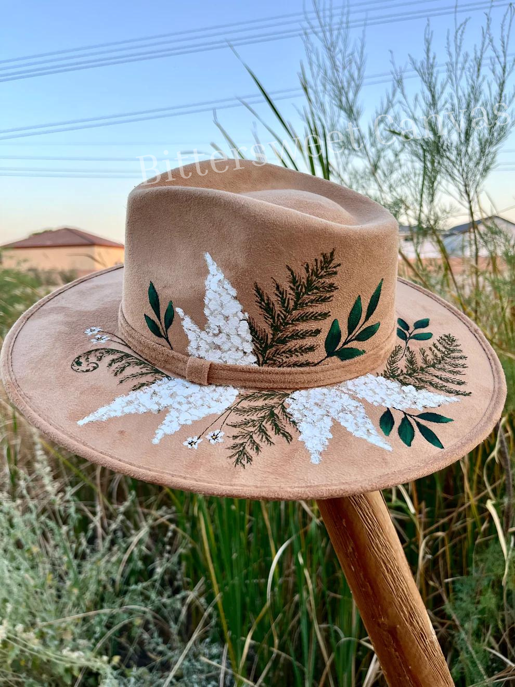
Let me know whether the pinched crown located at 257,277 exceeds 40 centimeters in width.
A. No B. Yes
A
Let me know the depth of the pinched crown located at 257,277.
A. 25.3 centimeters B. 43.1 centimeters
B
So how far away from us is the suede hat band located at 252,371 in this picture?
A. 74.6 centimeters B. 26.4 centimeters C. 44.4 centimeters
C
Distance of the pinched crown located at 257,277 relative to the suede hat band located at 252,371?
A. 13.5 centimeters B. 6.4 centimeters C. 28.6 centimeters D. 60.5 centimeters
B
